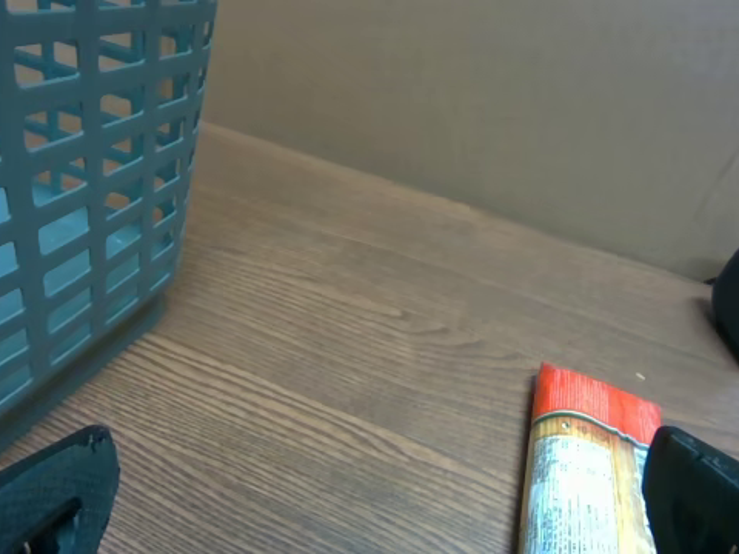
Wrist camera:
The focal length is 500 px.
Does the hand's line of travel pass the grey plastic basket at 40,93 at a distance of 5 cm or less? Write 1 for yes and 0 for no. 0
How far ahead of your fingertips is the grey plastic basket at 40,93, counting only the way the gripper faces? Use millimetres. 110
